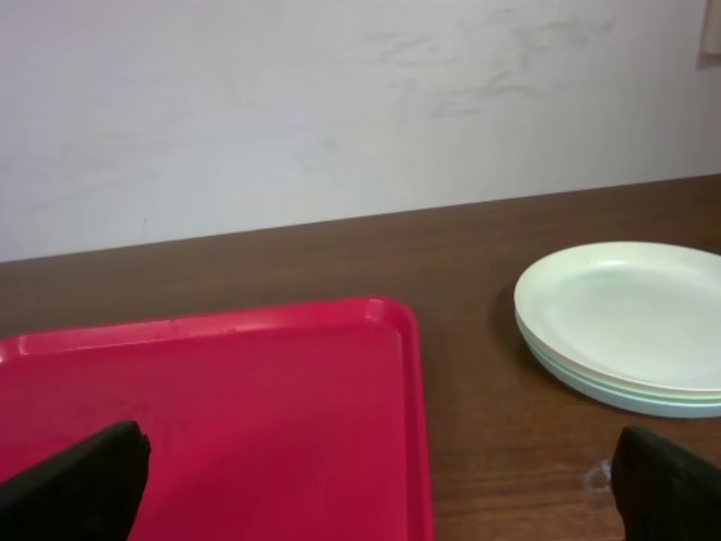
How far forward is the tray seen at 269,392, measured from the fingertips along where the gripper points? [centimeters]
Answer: Approximately 21.6cm.
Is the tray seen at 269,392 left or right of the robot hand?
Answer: Pretty sure it's left.
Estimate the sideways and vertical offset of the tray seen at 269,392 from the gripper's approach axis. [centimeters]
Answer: Aligning the claw with the tray seen at 269,392 in the end effector's frame takes 8.1cm left and 16.1cm down.
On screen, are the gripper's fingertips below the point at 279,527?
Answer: No.
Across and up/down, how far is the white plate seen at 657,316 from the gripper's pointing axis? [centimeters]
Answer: It's 20.9cm right and 11.2cm down in the gripper's frame.
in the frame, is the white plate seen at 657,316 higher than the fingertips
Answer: Yes.
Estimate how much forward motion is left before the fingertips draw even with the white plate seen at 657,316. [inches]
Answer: Roughly 9.7in ahead of the tips.
